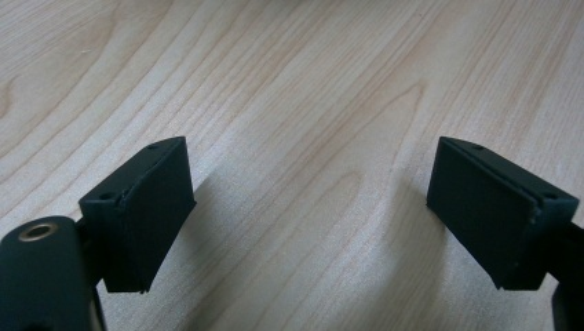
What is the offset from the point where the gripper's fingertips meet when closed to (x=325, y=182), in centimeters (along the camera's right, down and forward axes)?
(0.7, 1.1, -0.3)

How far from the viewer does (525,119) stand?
117 millimetres

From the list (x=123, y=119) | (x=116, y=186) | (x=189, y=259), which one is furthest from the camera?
(x=123, y=119)

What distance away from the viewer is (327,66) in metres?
0.12

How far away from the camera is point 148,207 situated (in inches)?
2.74

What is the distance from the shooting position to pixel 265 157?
10.8 cm

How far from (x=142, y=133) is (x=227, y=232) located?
5.1 cm

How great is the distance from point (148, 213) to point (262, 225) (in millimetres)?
39

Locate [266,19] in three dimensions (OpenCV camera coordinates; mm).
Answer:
(-12, -66, 136)

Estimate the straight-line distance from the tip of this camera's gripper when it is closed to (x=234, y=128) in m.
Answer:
0.03

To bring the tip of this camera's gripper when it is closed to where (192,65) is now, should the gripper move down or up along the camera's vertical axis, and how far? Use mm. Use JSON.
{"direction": "up", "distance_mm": 37}

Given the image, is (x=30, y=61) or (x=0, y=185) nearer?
(x=0, y=185)

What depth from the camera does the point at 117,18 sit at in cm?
13.5

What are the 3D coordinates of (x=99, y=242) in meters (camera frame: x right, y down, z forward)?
(-0.041, 0.016, 0.063)

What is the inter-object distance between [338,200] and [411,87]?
0.06 meters

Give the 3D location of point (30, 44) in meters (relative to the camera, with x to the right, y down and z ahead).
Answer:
(-0.113, -0.052, 0.128)

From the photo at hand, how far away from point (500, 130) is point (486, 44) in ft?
0.14

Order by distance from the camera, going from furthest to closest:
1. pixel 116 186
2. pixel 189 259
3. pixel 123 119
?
pixel 123 119
pixel 189 259
pixel 116 186

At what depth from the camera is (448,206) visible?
0.284ft

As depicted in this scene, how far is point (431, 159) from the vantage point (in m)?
0.11

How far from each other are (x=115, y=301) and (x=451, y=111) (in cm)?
13.5

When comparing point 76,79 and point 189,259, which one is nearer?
point 189,259

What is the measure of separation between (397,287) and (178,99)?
0.10m

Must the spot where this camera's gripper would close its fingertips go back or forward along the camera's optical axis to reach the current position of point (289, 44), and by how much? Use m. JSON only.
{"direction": "forward", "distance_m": 0.022}

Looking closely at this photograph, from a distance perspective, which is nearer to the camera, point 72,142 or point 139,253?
point 139,253

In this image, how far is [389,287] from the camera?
0.09m

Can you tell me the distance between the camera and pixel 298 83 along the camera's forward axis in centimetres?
12.2
